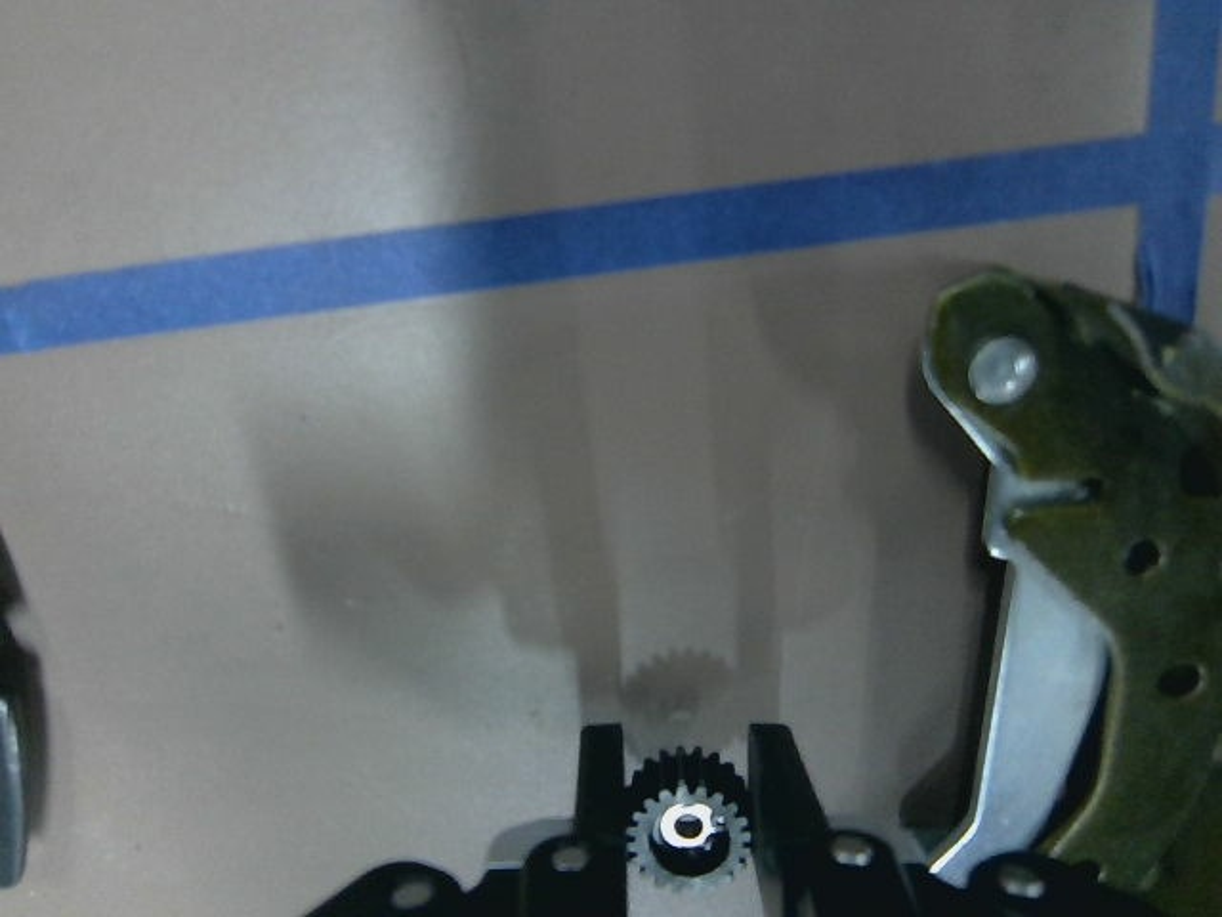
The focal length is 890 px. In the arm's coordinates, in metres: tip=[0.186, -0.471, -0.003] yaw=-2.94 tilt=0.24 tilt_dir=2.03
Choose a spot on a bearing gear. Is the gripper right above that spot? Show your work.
Bearing gear: at (690, 831)
Going straight down, the gripper lands at: (684, 779)
Error right in the image ≈ -0.001 m
Error up in the image ≈ 0.000 m
Image right, in the arm's axes = (cos(yaw), sin(yaw)) = (cos(-2.94), sin(-2.94)) = (-0.980, -0.200)
Image up, in the arm's axes = (-sin(yaw), cos(yaw)) = (0.200, -0.980)
Move = error right × image right + error up × image up = -0.001 × (-0.980, -0.200) + 0.000 × (0.200, -0.980) = (0.001, 0.000) m
Target = tip + move = (0.186, -0.471) + (0.001, 0.000) = (0.187, -0.471) m
Length of the move = √(0.001² + 0.000²) = 0.001 m
Lined up (within 0.02 m)? 0.001 < 0.02, so yes
